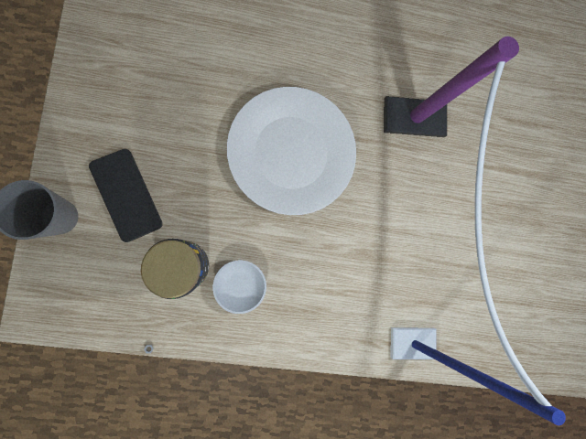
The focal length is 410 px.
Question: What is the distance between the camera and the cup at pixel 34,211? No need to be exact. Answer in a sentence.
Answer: The distance between the lens and the cup at pixel 34,211 is 25 inches.

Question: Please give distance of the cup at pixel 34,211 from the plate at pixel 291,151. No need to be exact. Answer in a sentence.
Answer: The distance separating the cup at pixel 34,211 and the plate at pixel 291,151 is roughly 16 inches.

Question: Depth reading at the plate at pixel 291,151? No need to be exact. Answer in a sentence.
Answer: The range from the camera to the plate at pixel 291,151 is 28 inches.

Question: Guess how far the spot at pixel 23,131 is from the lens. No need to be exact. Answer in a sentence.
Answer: The distance between the camera and the spot at pixel 23,131 comes out to 55 inches.

